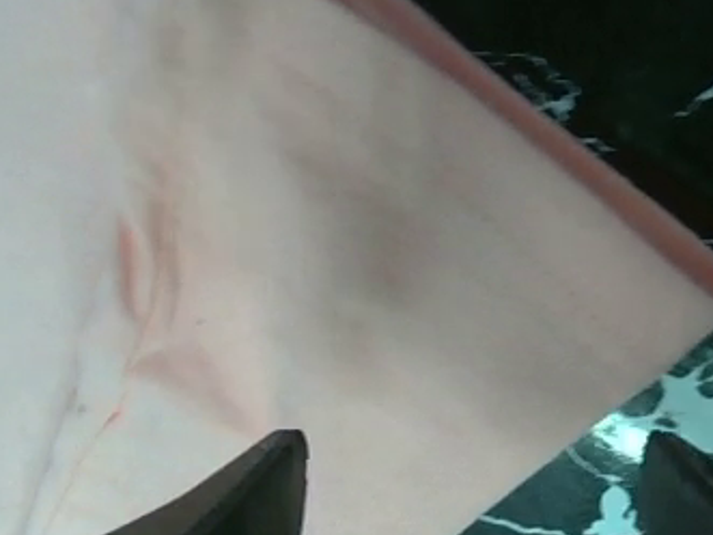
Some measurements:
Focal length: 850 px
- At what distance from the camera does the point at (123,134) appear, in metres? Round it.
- 0.19 metres.
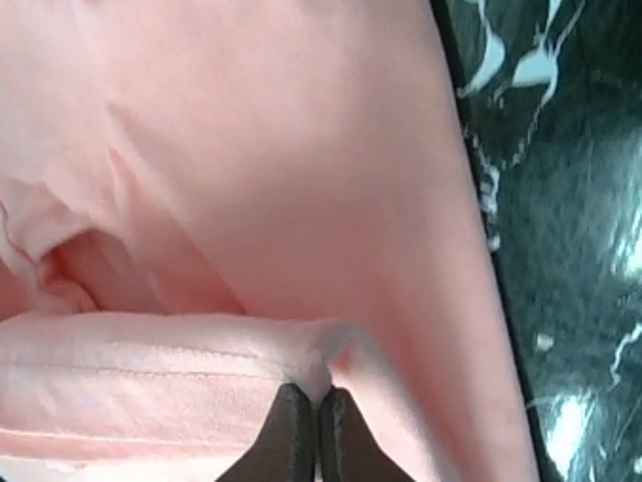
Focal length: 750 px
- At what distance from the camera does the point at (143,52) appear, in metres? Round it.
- 0.17 metres.
